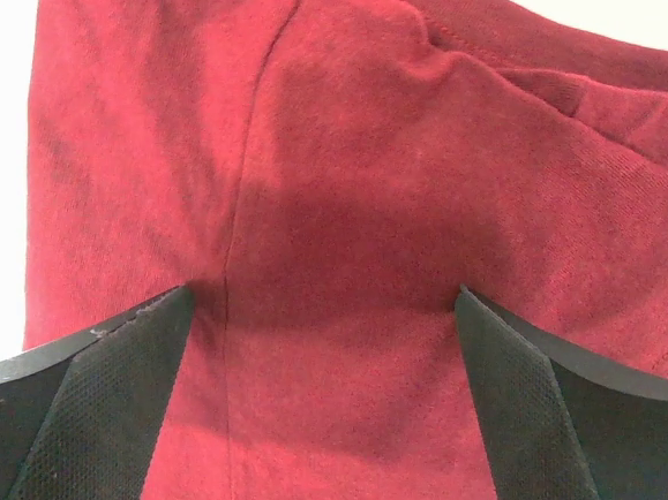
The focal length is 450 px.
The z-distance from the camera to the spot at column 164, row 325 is 13 cm.
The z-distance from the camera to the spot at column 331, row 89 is 13 cm.
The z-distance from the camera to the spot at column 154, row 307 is 12 cm.
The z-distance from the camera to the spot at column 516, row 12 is 12 cm.
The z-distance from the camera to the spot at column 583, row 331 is 14 cm.
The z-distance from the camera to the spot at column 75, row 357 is 9 cm.
